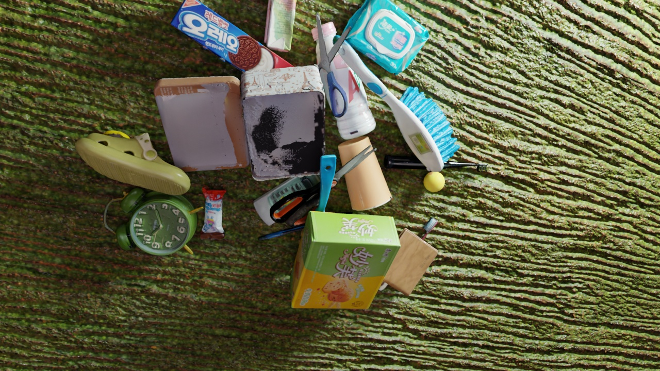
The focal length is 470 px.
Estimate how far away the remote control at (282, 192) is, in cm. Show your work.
Opposite edges: (259, 216), (320, 178)
Actual span parallel to the image plane ≈ 13.4 cm
Span in the image = √((320 − 259)² + (216 − 178)²) = 72 px
Distance from the camera = focal length × actual span / span in the image = 470 × 13.4 / 72 = 87.5 cm
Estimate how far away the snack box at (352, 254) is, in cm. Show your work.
Opposite edges: (294, 260), (393, 260)
Actual span parallel to the image plane ≈ 18.1 cm
Span in the image = 393 − 294 = 99 px
Distance from the camera = focal length × actual span / span in the image = 470 × 18.1 / 99 = 85.9 cm
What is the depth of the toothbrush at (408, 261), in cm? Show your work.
Opposite edges: (432, 218), (403, 294)
Actual span parallel to the image plane ≈ 16.7 cm
Span in the image = √((432 − 403)² + (294 − 218)²) = 81 px
Distance from the camera = focal length × actual span / span in the image = 470 × 16.7 / 81 = 96.9 cm
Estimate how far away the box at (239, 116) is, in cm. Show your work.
Opposite edges: (164, 132), (324, 118)
Actual span parallel to the image plane ≈ 26.4 cm
Span in the image = √((324 − 164)² + (132 − 118)²) = 161 px
Distance from the camera = focal length × actual span / span in the image = 470 × 26.4 / 161 = 77.1 cm
